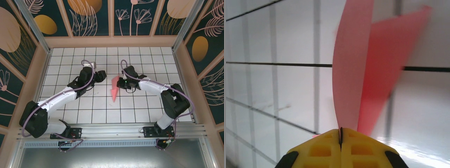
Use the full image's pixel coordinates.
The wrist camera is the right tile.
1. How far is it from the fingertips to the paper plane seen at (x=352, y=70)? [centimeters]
The paper plane seen at (x=352, y=70) is 7.9 cm away.
